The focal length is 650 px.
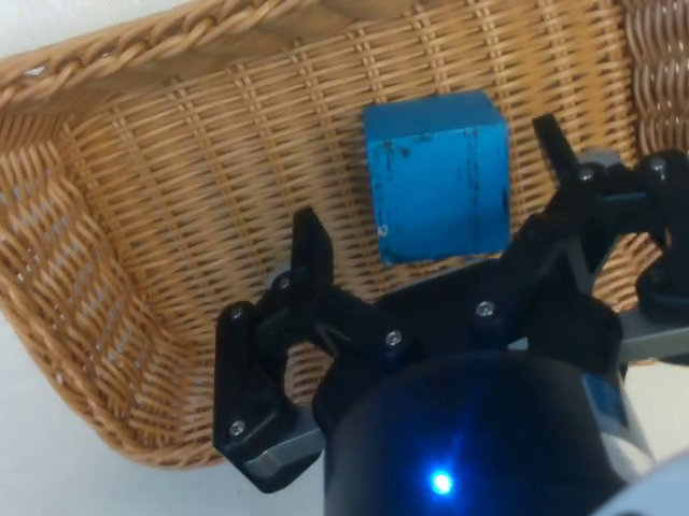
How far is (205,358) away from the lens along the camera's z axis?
0.333 m

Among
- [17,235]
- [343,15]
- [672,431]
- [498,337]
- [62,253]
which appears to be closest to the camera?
[498,337]

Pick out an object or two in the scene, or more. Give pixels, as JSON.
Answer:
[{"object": "blue cube", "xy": [437, 177]}]

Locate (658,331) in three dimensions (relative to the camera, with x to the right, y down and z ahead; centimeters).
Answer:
(6.9, 1.4, 14.6)

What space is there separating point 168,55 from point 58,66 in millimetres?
35

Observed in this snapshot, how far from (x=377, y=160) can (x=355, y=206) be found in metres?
0.075

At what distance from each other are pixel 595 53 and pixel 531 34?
0.028 m

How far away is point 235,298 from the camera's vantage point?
31.7 centimetres

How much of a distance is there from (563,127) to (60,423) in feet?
1.007

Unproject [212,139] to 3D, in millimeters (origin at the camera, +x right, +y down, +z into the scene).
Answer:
(-57, -56, 281)

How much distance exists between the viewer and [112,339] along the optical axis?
301 mm

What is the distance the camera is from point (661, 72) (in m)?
0.257

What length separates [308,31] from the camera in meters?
0.249

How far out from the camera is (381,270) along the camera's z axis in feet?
1.024

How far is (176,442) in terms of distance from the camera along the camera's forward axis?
1.023 feet

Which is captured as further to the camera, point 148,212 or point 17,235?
point 148,212

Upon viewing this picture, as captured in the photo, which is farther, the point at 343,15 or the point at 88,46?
the point at 343,15

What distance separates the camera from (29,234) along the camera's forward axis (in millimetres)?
267
